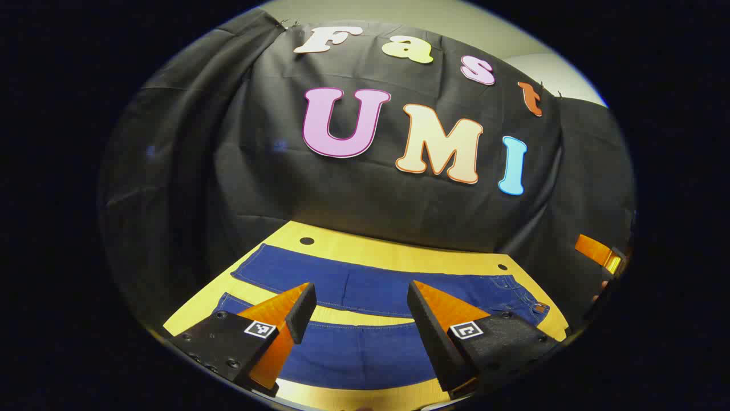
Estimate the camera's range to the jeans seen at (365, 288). 41.3 centimetres.
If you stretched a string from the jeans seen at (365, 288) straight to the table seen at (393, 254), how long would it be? 21.2 centimetres.
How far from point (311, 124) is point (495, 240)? 91.4 centimetres.
